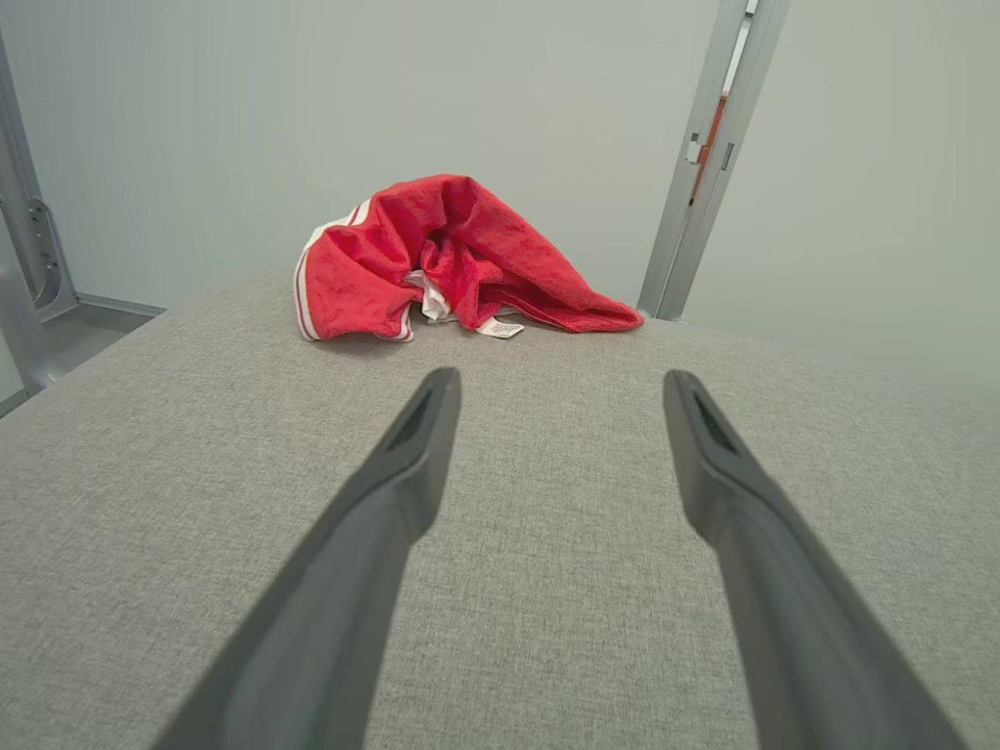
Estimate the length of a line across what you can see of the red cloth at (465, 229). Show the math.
True size ≈ 10.8 cm
Edge pixels: (463, 176), (469, 328)
Apparent size = sqrt((469 - 463)^2 + (328 - 176)^2) = 152 px
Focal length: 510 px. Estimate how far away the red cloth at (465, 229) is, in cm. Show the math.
Distance from the camera = focal length * true size / apparent size = 510 * 10.8 / 152 = 36.2 cm
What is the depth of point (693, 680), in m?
0.192
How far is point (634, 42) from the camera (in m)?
0.620
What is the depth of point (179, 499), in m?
0.225
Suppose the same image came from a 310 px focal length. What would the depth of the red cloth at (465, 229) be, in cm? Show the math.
Distance from the camera = focal length * true size / apparent size = 310 * 10.8 / 152 = 22.0 cm
